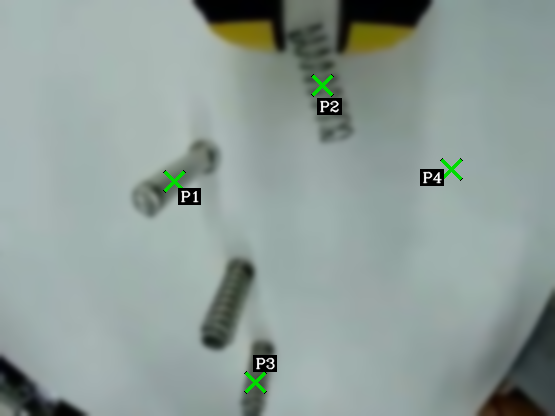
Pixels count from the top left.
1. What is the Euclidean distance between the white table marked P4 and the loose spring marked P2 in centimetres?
8 cm
